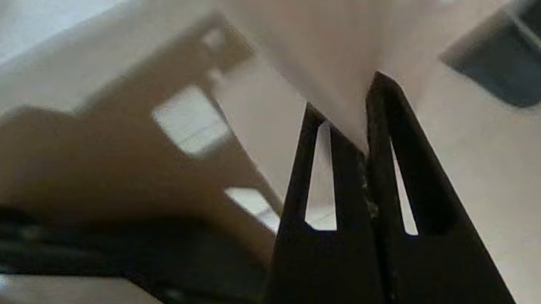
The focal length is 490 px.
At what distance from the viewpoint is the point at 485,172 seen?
0.728 metres

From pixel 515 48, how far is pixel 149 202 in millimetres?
545

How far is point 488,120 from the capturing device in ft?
2.269

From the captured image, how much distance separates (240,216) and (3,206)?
315 millimetres

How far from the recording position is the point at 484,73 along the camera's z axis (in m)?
0.633

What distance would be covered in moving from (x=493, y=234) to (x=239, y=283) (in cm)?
45.2

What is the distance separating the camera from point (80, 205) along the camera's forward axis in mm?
705

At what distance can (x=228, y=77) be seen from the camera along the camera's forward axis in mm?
634

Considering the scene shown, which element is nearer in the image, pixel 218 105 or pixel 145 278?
pixel 145 278

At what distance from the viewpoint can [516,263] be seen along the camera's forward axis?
798mm

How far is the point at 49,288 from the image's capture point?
47.6 centimetres

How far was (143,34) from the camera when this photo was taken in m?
0.610

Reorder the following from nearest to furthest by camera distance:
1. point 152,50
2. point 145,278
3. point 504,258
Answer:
point 145,278
point 152,50
point 504,258

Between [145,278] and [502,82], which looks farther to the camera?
[502,82]

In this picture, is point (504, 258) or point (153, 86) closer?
point (153, 86)

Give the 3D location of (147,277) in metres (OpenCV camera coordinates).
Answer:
(-0.116, 0.119, 0.496)

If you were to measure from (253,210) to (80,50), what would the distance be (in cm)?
31.7

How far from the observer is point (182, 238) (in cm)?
60.8

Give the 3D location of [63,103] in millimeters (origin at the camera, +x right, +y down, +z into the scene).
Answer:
(-260, -63, 644)

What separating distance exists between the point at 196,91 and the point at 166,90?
0.037 meters

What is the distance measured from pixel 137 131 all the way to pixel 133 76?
3.06 inches

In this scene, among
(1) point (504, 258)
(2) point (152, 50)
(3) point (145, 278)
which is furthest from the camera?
(1) point (504, 258)

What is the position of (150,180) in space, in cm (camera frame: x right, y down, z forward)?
(-16.3, 3.8, 70.2)
